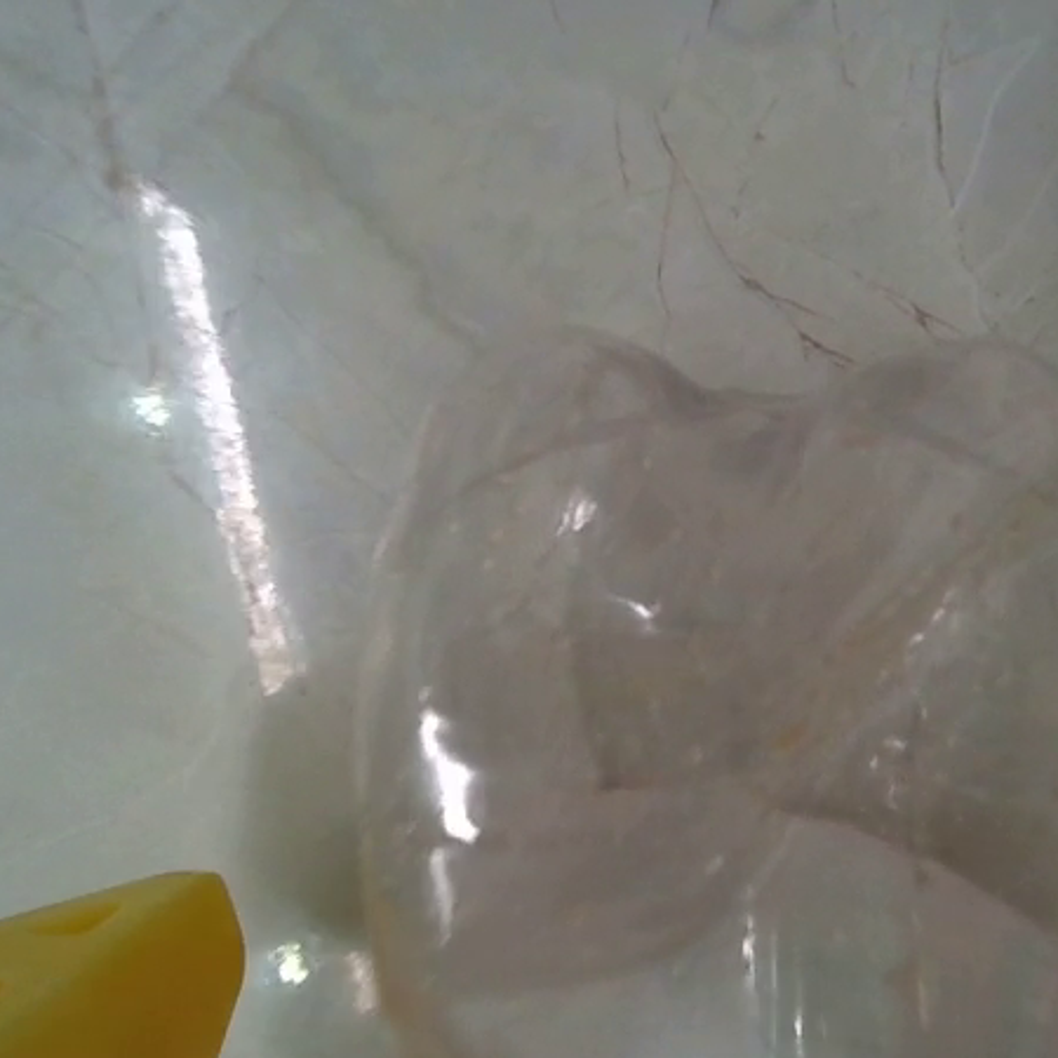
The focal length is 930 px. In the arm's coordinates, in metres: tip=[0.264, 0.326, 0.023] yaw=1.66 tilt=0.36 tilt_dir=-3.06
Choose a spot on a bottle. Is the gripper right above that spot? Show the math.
Bottle: pixel (793, 706)
Spot straight below the gripper: (676, 915)
Gap right in the picture ~ 0.012 m
Gap up in the picture ~ 0.020 m
Picture right, in the arm's axes = (cos(yaw), sin(yaw)) = (cos(1.66), sin(1.66)) = (-0.089, 0.996)
Picture up, in the arm's axes = (-sin(yaw), cos(yaw)) = (-0.996, -0.089)
Move = gap right * picture right + gap up * picture up = 0.012 * (-0.089, 0.996) + 0.020 * (-0.996, -0.089) = (-0.021, 0.010) m
Target = tip + move = (0.264, 0.326) + (-0.021, 0.010) = (0.243, 0.336) m
Distance to move = sqrt((-0.021)**2 + 0.010**2) = 0.023 m
Lined up (within 0.02 m)? 0.023 >= 0.02, so no
